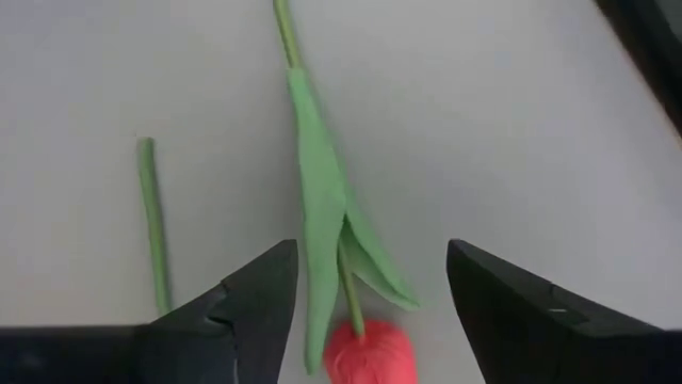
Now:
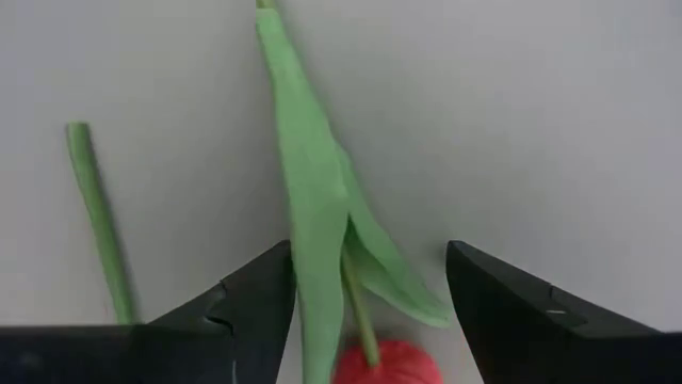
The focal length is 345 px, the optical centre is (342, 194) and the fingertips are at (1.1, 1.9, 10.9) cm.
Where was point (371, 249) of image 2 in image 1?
[363, 245]
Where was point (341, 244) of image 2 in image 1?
[338, 240]
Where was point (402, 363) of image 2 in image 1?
[382, 335]
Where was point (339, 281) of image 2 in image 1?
[336, 270]
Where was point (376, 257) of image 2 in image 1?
[367, 251]
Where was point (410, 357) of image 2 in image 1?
[388, 331]
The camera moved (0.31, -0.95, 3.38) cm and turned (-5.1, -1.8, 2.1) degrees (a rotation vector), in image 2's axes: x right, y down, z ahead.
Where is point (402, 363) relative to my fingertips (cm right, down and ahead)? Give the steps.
Match in image 1: (382, 335)
Lens distortion: small
With the camera's turn undone = (382, 335) rotated by (5.1, 1.8, -2.1) degrees = (396, 299)
Parallax in y = 299 − 363 = -64 px
Pixels from centre = 299 − 194 = 105 px
Depth = (focal length × move down − pixels from centre × move ahead) ÷ parallax = (345 × (-0.95) − 105 × 3.38) ÷ (-64) = (-327.75 − 354.9) ÷ (-64) = -682.65 ÷ (-64) = 10.7 cm
Right of the camera = (x − centre x) × depth ÷ focal length = (402 − 342) × 10.7 ÷ 345 = 1.9 cm
Down from the camera = (y − centre y) × depth ÷ focal length = (363 − 194) × 10.7 ÷ 345 = 5.2 cm
From the fingertips = (right, down, depth) − fingertips = (1.9, 5.2, 10.7) − (1.1, 1.9, 10.9) = (0.8, 3.3, -0.2) cm
Would closing now pinch that exact spot? no
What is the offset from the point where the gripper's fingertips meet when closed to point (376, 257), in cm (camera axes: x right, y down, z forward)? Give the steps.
Match in image 1: (367, 251)
Lens distortion: small
With the camera's turn undone = (367, 251) rotated by (5.1, 1.8, -2.1) degrees = (379, 219)
Parallax in y = 219 − 257 = -38 px
Pixels from centre = 219 − 194 = 25 px
Depth = (focal length × move down − pixels from centre × move ahead) ÷ parallax = (345 × (-0.95) − 25 × 3.38) ÷ (-38) = (-327.75 − 84.5) ÷ (-38) = -412.25 ÷ (-38) = 10.8 cm
Right of the camera = (x − centre x) × depth ÷ focal length = (376 − 342) × 10.8 ÷ 345 = 1.1 cm
Down from the camera = (y − centre y) × depth ÷ focal length = (257 − 194) × 10.8 ÷ 345 = 2.0 cm
From the fingertips = (right, down, depth) − fingertips = (1.1, 2.0, 10.8) − (1.1, 1.9, 10.9) = (0.0, 0.1, -0.1) cm
Would closing now pinch that exact spot? yes
